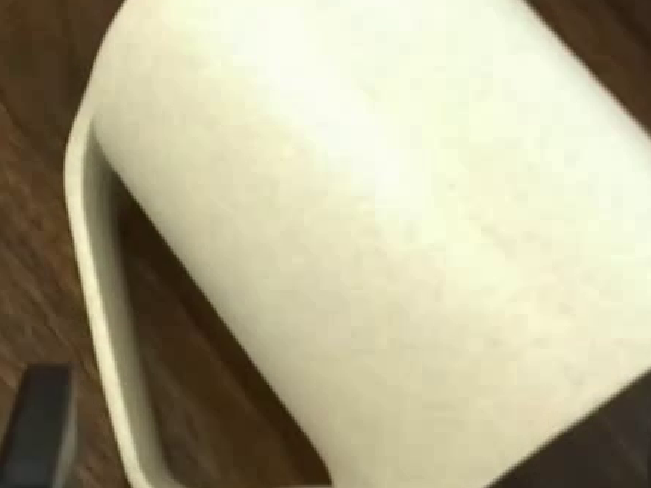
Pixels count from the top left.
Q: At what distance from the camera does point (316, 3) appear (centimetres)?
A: It's roughly 16.7 cm from the lens.
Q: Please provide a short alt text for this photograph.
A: A close view of a cream-coloured mug on a dark brown wooden surface.
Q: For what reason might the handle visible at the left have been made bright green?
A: The handle at the left is not bright green; it is a pale cream colour.
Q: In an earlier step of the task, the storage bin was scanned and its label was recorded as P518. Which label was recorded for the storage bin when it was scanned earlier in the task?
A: The label recorded for the storage bin was P518.
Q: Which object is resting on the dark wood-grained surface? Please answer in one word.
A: Mug
